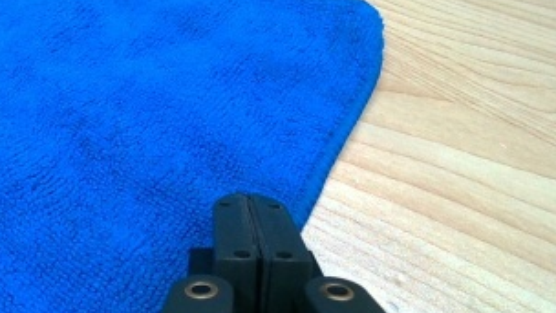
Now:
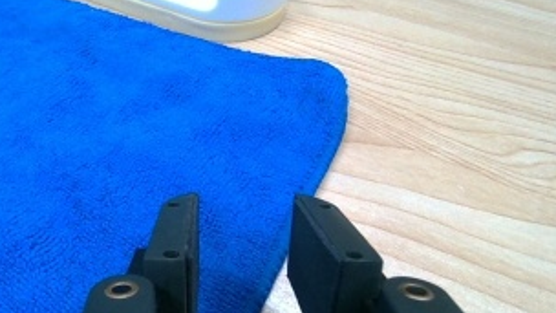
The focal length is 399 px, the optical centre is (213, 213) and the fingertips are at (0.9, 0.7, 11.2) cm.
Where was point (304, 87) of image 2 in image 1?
[336, 25]
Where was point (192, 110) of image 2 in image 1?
[212, 46]
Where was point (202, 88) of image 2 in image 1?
[222, 23]
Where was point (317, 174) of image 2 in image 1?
[349, 121]
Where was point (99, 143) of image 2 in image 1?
[108, 78]
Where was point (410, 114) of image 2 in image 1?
[451, 63]
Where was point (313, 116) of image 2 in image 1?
[346, 57]
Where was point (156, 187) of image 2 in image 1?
[171, 128]
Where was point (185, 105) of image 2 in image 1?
[204, 40]
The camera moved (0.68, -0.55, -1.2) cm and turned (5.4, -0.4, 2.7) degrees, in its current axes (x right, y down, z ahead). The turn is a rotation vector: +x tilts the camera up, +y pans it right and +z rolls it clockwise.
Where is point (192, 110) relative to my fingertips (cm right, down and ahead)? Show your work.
In image 1: (212, 46)
Lens distortion: small
With the camera's turn undone = (212, 46) rotated by (-5.4, 0.4, -2.7) degrees = (208, 89)
Shift in y = 89 - 110 = -21 px
Pixels from centre = 89 - 213 = -124 px
Depth = (focal length * move down - pixels from centre * move ahead) / shift = (399 * (-0.55) - (-124) * (-1.2)) / (-21) = (-219.45 - 148.8) / (-21) = -368.25 / (-21) = 17.5 cm
Right of the camera = (x - centre x) * depth / focal length = (192 - 213) * 17.5 / 399 = -0.9 cm
Down from the camera = (y - centre y) * depth / focal length = (110 - 213) * 17.5 / 399 = -4.5 cm
Offset = (right, down, depth) - fingertips = (-0.9, -4.5, 17.5) - (0.9, 0.7, 11.2) = (-1.8, -5.2, 6.3) cm
Between the fingers? no
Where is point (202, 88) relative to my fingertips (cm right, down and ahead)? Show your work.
In image 1: (222, 23)
Lens distortion: small
With the camera's turn undone = (222, 23) rotated by (-5.4, 0.4, -2.7) degrees = (217, 67)
Shift in y = 67 - 88 = -21 px
Pixels from centre = 67 - 213 = -146 px
Depth = (focal length * move down - pixels from centre * move ahead) / shift = (399 * (-0.55) - (-146) * (-1.2)) / (-21) = (-219.45 - 175.2) / (-21) = -394.65 / (-21) = 18.8 cm
Right of the camera = (x - centre x) * depth / focal length = (202 - 213) * 18.8 / 399 = -0.5 cm
Down from the camera = (y - centre y) * depth / focal length = (88 - 213) * 18.8 / 399 = -5.9 cm
Offset = (right, down, depth) - fingertips = (-0.5, -5.9, 18.8) - (0.9, 0.7, 11.2) = (-1.4, -6.6, 7.6) cm
Between the fingers? no
